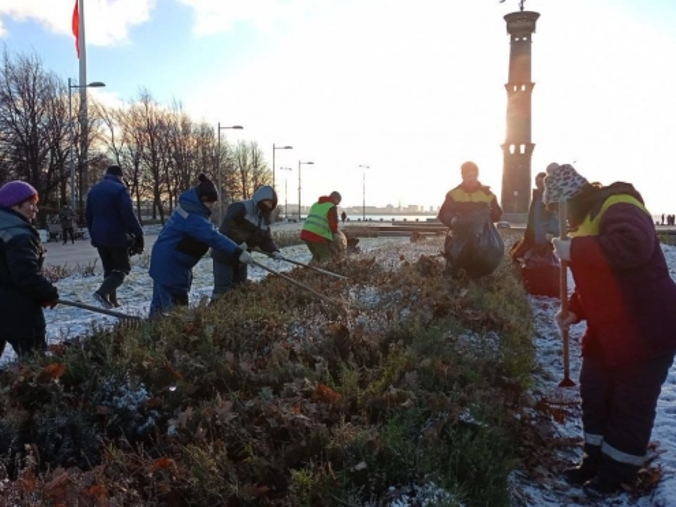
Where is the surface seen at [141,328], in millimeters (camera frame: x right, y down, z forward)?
(-1504, 574, 4719)

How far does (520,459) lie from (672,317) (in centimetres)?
104

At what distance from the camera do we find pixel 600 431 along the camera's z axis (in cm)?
339

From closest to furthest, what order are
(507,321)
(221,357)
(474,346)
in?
(221,357) < (474,346) < (507,321)

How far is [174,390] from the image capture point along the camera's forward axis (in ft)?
11.8

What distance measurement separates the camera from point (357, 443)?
277 cm

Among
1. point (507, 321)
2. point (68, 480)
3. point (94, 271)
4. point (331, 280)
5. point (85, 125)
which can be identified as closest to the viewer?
point (68, 480)

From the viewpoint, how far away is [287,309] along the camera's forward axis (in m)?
5.61

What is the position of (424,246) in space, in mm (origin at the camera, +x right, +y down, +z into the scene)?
(2095, -166, 15183)

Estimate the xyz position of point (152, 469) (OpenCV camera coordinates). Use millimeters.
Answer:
(-797, 925, 2648)

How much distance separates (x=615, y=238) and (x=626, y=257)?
11 centimetres

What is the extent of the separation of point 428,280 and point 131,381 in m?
4.35

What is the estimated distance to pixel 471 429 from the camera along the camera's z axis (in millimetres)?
3168

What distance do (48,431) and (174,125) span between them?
49.3 metres

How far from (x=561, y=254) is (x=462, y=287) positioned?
12.9 ft

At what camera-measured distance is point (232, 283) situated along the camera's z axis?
7.26 metres

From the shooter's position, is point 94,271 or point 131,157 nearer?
point 94,271

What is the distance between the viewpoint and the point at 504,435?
3.17m

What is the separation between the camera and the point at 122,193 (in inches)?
305

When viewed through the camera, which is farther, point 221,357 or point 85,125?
point 85,125

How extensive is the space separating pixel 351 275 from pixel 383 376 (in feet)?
14.5

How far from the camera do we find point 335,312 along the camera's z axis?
552cm

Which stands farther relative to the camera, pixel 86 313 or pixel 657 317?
pixel 86 313
